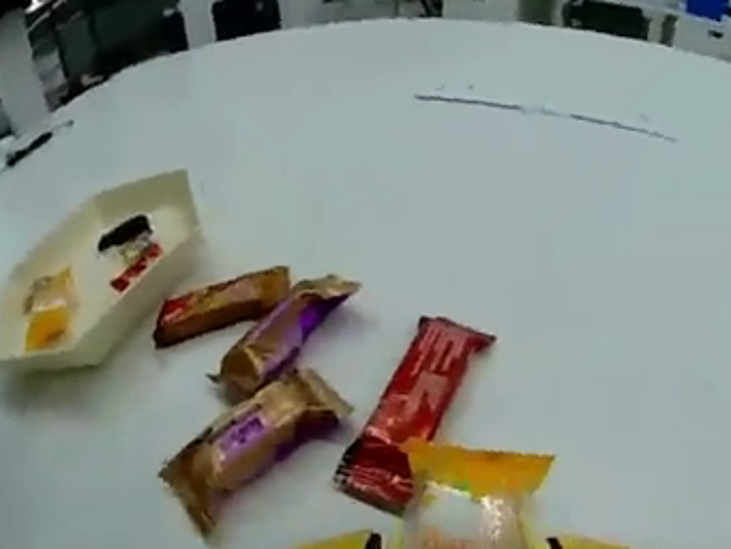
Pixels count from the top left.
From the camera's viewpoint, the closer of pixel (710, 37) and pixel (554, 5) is pixel (710, 37).
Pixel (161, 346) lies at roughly 25 cm from the camera.
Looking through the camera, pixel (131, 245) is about 32 cm away.
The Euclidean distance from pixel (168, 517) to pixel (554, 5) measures 310 cm.
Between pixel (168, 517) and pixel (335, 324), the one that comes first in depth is pixel (168, 517).
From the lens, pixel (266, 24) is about 247 cm away.
